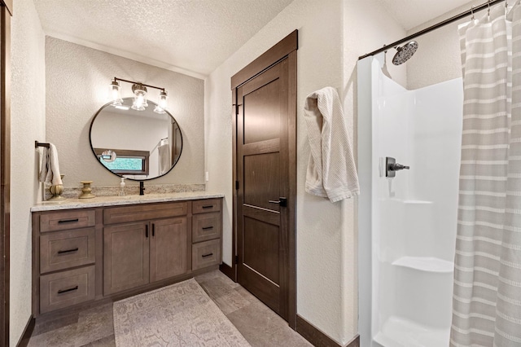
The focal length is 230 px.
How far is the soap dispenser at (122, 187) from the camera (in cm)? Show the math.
Edges: (122, 177), (122, 196)
Real size ≈ 20.8 cm
Size in the image = 196 − 177 = 19 px
Depth = focal length × real size ÷ size in the image = 230 × 20.8 ÷ 19 = 251.8 cm
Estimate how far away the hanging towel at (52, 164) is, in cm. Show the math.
Edges: (49, 143), (55, 185)
Real size ≈ 35.8 cm
Size in the image = √((55 − 49)² + (185 − 143)²) = 42 px
Depth = focal length × real size ÷ size in the image = 230 × 35.8 ÷ 42 = 196.0 cm
